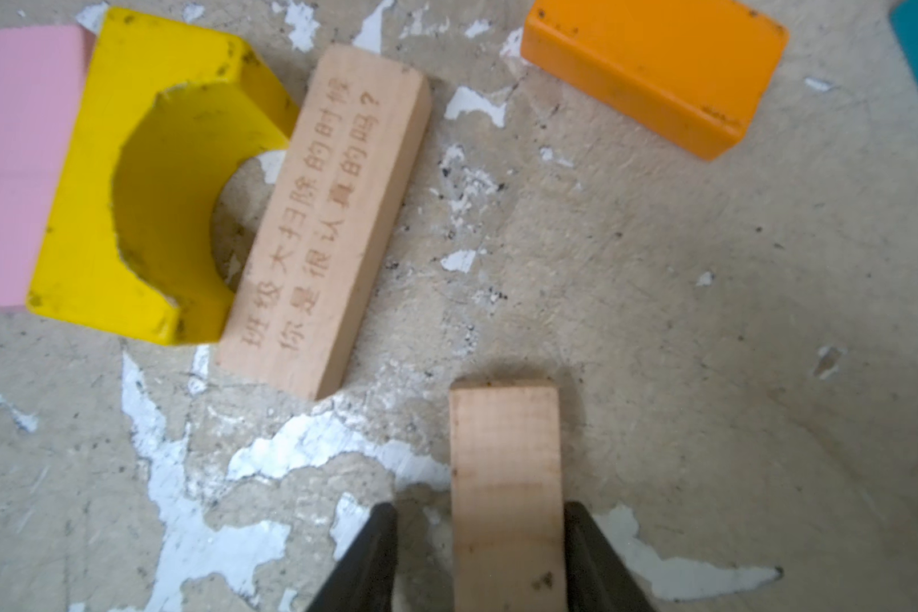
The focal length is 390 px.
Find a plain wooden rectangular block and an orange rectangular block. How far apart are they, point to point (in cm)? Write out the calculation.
Plain wooden rectangular block: pixel (320, 244), depth ≈ 8.8 cm
Orange rectangular block: pixel (640, 35), depth ≈ 9.2 cm
Gap in the image plane ≈ 8.8 cm
Depth gap = 9.2 - 8.8 = 0.4 cm
Straight-line distance = √(gap in the image plane² + depth gap²) = √(8.8² + 0.4²) = 8.8 cm
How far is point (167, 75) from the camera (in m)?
0.076
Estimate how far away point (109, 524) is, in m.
0.098
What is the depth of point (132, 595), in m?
0.097
